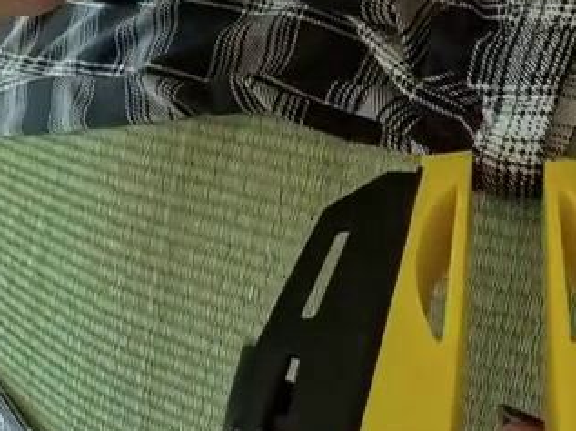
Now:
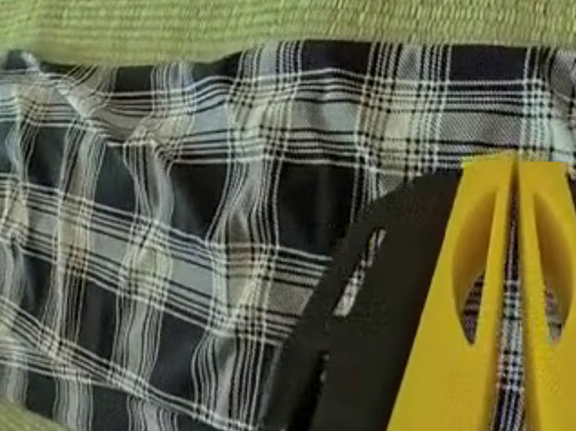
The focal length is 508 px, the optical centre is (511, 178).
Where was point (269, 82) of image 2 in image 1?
out of view
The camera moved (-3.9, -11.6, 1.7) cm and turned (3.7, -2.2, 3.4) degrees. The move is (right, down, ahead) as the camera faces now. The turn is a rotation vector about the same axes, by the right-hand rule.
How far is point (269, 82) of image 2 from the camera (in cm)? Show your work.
Same point in image 1: out of view, so can't triangulate
Depth ≈ 19.3 cm
